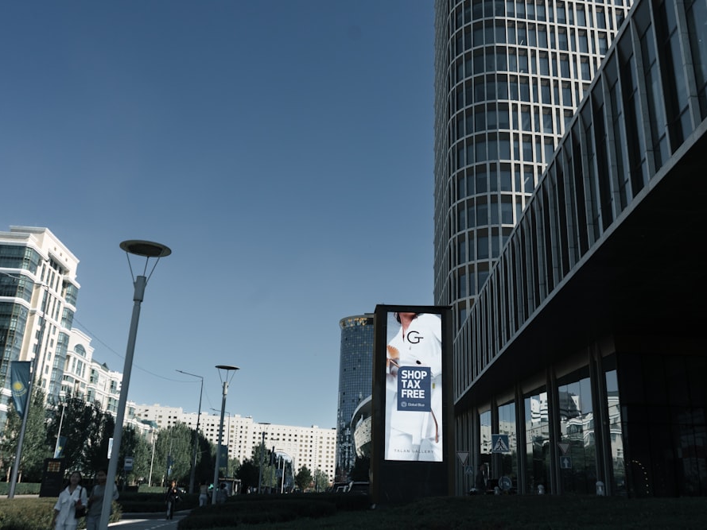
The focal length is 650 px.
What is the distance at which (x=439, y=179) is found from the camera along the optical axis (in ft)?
259

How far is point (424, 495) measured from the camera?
27.4 m

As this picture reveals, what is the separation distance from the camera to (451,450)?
2768 centimetres

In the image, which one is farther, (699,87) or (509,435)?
(509,435)

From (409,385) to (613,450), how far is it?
9.35 m

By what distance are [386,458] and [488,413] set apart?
29.7 meters

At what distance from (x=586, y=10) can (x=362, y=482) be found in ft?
172

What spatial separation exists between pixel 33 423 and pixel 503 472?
45.6 meters

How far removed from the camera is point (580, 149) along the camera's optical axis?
2280cm

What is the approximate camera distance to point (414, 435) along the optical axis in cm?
2818

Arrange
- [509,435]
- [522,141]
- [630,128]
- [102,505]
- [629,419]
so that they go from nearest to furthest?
[102,505] → [630,128] → [629,419] → [509,435] → [522,141]

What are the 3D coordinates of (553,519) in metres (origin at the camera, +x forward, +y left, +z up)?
(12.92, -3.94, -5.02)

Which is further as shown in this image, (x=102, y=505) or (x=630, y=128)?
(x=630, y=128)

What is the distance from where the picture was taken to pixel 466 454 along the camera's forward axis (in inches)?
1184

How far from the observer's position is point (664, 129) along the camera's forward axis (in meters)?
16.6

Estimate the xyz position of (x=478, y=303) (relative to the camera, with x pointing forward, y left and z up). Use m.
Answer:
(47.18, -9.00, -2.81)

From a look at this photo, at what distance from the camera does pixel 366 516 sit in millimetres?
19439

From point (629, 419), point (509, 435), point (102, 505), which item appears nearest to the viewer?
point (102, 505)

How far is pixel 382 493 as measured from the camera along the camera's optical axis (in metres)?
27.3

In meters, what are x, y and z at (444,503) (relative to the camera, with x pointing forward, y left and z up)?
(17.66, -2.47, -6.44)

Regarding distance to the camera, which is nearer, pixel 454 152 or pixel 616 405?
pixel 616 405

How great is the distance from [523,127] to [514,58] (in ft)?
24.1

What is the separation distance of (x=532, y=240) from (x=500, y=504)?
591 inches
